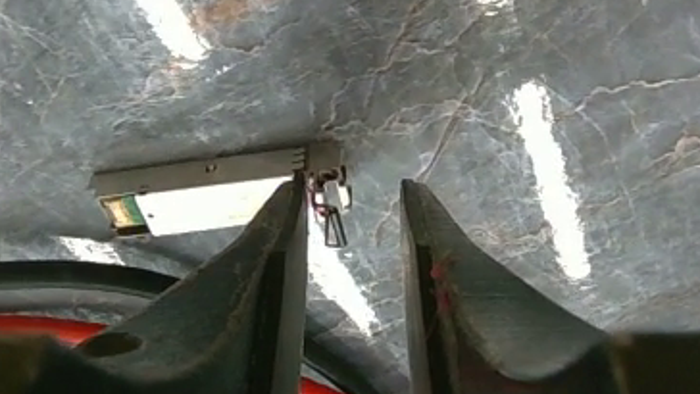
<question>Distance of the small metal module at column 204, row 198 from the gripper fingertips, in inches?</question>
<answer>approximately 1.4 in</answer>
